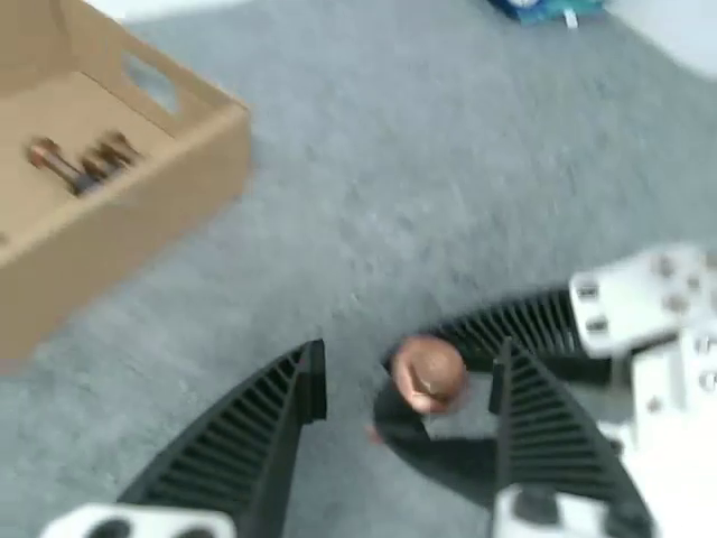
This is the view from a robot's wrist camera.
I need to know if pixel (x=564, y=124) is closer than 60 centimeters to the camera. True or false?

true

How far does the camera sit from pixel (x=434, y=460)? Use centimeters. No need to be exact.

15 centimeters

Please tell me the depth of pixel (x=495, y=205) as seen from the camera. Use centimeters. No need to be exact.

39 centimeters

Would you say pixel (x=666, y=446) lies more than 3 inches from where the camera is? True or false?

true

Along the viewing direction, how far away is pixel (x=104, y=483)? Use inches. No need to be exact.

9 inches

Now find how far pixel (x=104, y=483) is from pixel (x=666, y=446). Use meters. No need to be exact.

0.23 meters

